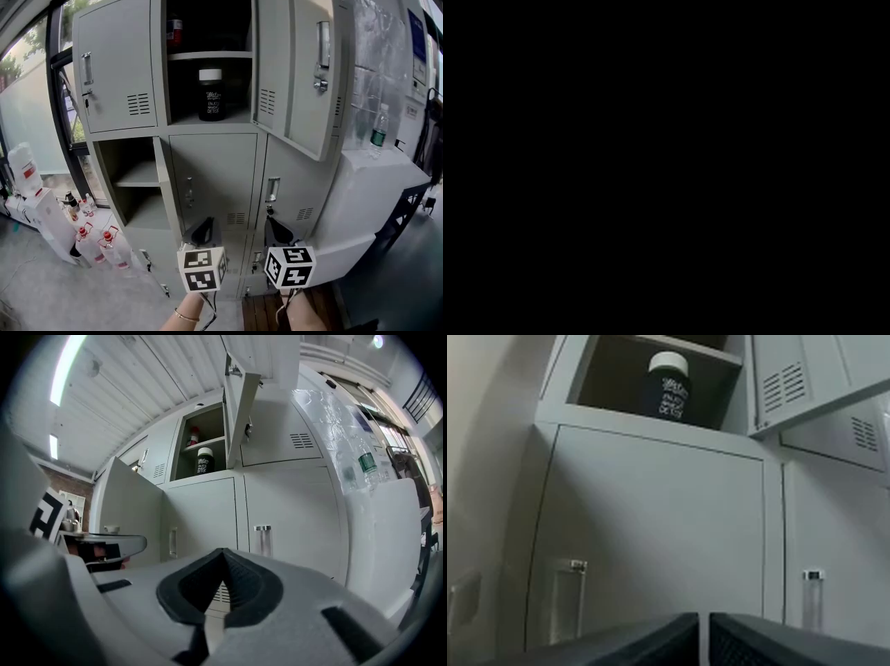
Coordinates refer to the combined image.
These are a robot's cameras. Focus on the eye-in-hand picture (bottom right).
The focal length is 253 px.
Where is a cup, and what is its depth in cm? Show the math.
Pixel: (668, 386)
Opposite edges: (644, 379), (688, 391)
Apparent size = √((688 − 644)² + (391 − 379)²) = 46 px
Real size ≈ 6.9 cm
Distance = focal length × real size ÷ apparent size = 253 × 6.9 ÷ 46 = 38.0 cm
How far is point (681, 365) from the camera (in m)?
0.384
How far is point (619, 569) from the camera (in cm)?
24.8
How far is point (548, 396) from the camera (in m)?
0.269
